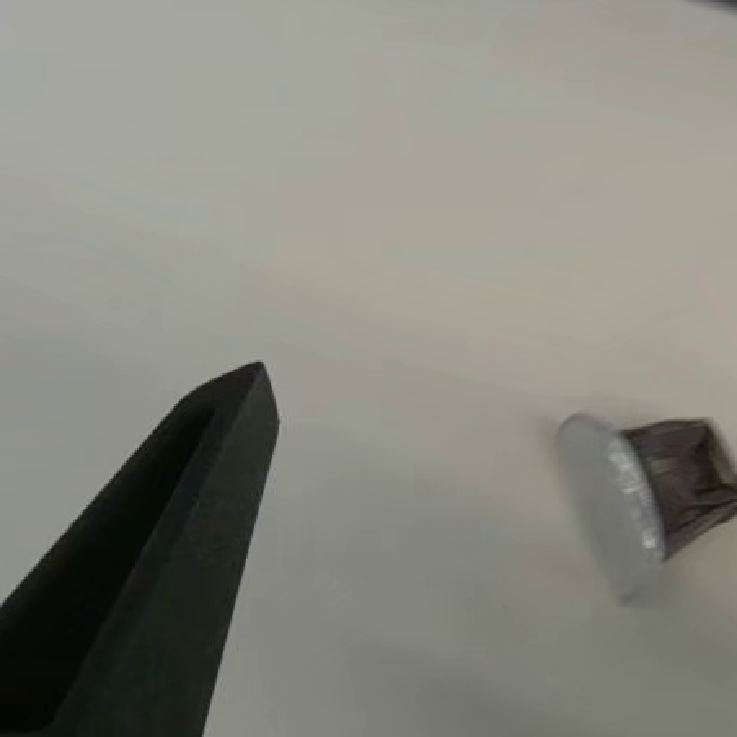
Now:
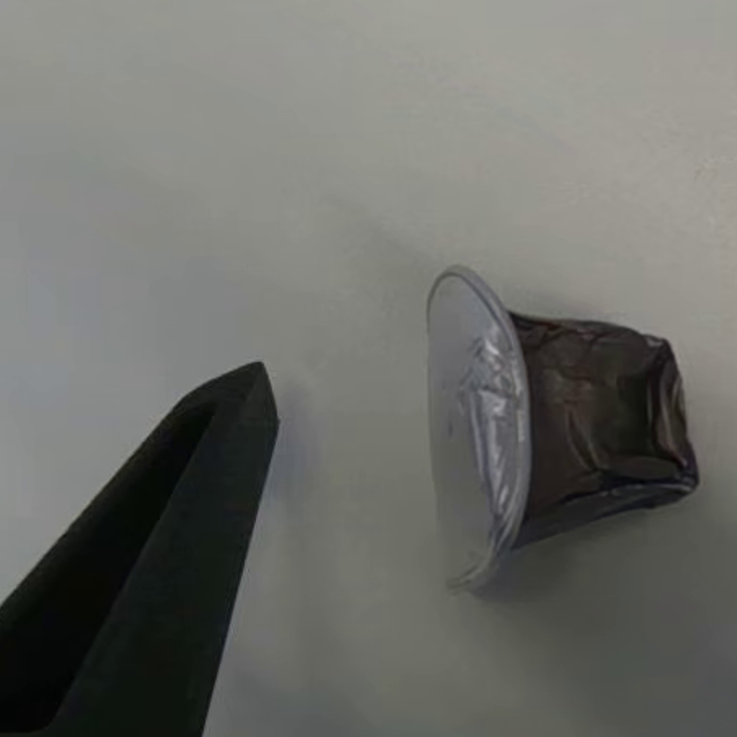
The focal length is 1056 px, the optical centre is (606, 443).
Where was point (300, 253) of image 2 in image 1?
[460, 433]
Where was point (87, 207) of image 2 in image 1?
[324, 442]
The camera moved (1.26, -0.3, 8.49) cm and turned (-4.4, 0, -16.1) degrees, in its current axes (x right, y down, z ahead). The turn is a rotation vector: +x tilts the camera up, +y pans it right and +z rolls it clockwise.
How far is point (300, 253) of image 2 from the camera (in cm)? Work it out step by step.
Same point in image 1: (460, 433)
Lens distortion: small
Without the rotation = (460, 433) rotated by (4.4, 0, 16.1) degrees = (479, 312)
Shift in x = 479 - 300 = 179 px
Pixels from centre = 479 - 606 = -127 px
Depth = (focal length · move right - pixels from centre · move ahead) / shift = (1056 · 1.26 - (-127) · 8.49) / 179 = (1330.56 - (-1078.23)) / 179 = 2408.79 / 179 = 13.5 cm
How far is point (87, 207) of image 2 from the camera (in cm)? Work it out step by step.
Same point in image 1: (324, 442)
Lens distortion: small
Without the rotation = (324, 442) rotated by (4.4, 0, 16.1) degrees = (345, 283)
Shift in x = 345 - 87 = 258 px
Pixels from centre = 345 - 606 = -261 px
Depth = (focal length · move right - pixels from centre · move ahead) / shift = (1056 · 1.26 - (-261) · 8.49) / 258 = (1330.56 - (-2215.89)) / 258 = 3546.45 / 258 = 13.7 cm
